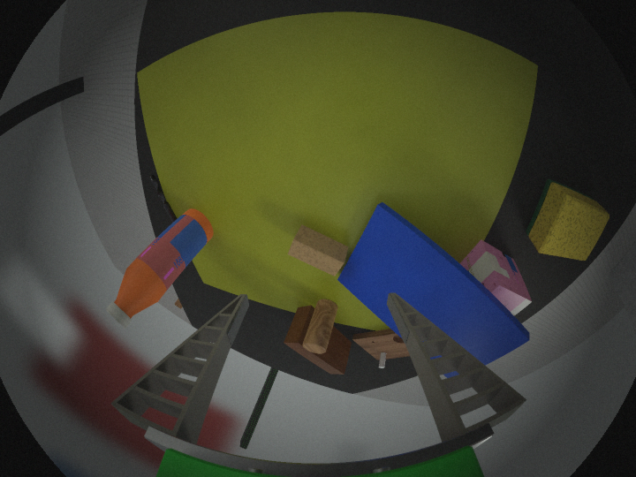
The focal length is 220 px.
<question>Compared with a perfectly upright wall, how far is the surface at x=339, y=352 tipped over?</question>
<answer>0°</answer>
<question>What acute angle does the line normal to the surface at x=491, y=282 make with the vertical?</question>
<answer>90°</answer>
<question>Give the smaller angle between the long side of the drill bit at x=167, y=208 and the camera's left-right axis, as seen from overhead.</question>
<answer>76°</answer>
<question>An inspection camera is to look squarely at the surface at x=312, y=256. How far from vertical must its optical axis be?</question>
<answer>0°</answer>
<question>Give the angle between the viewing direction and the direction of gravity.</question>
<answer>42°</answer>
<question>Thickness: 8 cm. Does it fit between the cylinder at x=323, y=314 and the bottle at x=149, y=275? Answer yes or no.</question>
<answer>yes</answer>
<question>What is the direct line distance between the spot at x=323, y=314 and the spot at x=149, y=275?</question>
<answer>22 cm</answer>
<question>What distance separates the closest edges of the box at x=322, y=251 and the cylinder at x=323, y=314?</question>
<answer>8 cm</answer>
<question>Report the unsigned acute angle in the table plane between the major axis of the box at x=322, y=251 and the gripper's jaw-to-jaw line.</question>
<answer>21°</answer>
